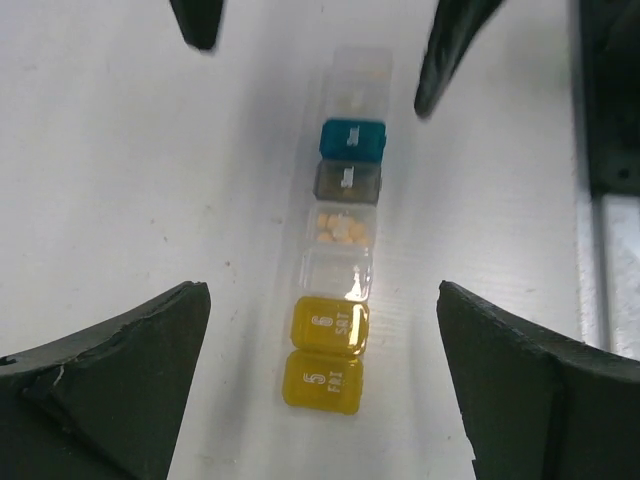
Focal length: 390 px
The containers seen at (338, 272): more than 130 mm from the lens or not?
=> yes
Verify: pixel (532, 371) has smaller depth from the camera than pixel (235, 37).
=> yes
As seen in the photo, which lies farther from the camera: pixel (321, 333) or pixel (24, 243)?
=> Pixel (24, 243), it's more distant.
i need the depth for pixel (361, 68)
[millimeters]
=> The depth is 284 mm.
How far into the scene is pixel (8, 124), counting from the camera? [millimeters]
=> The camera is 300 mm from pixel (8, 124).
